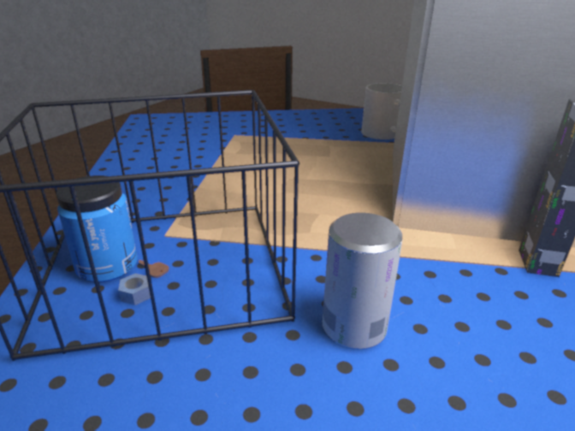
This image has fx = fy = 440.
Question: Which one's further back, the can at x=360, y=279 or the key at x=157, y=268? Format: JSON
Answer: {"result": "key"}

Question: How far is the jar at x=100, y=230 away from the key at x=157, y=268? Answer in millimeters. Format: JSON
Answer: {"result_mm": 88}

Question: What distance is the jar at x=100, y=230 from the camera at? Answer in millimeters. Format: JSON
Answer: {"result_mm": 478}

